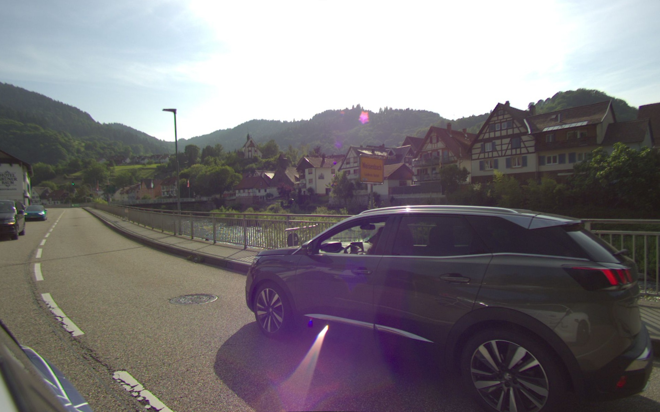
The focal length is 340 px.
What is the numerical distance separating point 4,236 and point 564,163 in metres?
52.9

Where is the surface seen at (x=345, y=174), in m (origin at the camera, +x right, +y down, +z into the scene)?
(4.33, -6.26, 72.97)

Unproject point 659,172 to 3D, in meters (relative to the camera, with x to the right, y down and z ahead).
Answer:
(31.89, -2.98, 32.67)

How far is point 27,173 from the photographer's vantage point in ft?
244

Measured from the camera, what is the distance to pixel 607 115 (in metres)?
41.0

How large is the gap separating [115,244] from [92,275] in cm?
913

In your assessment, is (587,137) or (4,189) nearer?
(587,137)

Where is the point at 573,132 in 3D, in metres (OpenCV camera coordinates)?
(29.68, -8.47, 40.94)

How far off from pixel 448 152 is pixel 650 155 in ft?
94.8

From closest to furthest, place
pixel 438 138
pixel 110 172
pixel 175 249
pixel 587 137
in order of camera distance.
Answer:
pixel 175 249
pixel 587 137
pixel 110 172
pixel 438 138

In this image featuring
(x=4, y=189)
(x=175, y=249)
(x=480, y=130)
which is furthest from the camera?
(x=4, y=189)

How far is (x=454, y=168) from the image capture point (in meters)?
49.3

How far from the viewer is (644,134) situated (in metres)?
37.3

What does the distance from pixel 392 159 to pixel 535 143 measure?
3557 centimetres

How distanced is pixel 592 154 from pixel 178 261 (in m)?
42.4

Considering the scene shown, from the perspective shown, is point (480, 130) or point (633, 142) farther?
point (480, 130)

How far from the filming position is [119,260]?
11.4 metres

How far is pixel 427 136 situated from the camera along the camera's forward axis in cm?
6140

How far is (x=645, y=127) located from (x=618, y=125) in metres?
2.70

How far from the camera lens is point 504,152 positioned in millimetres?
47893

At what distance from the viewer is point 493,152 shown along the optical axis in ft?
161

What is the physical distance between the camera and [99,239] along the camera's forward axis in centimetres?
1955
